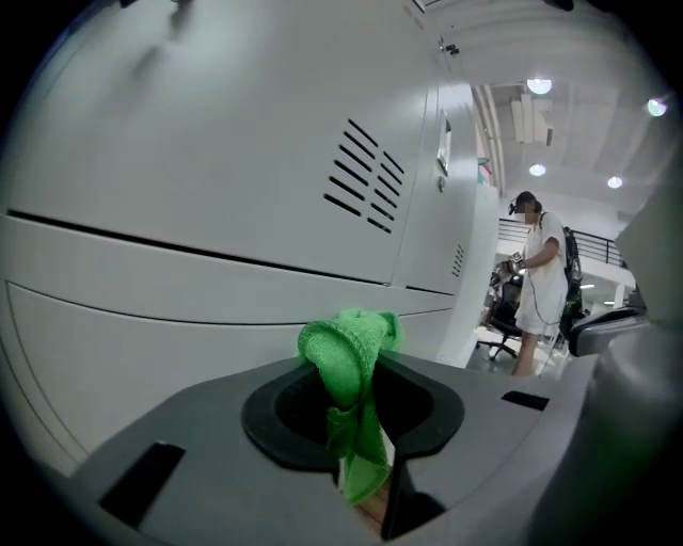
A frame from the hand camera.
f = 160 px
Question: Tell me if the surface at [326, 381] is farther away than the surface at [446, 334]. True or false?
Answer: false

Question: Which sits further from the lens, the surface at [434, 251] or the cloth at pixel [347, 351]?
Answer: the surface at [434, 251]

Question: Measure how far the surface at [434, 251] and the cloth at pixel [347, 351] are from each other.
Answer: 7.2 in

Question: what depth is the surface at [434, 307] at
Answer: 9.6 in

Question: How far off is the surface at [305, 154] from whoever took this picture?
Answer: 2.7 in

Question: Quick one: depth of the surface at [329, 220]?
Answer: 3.4 in

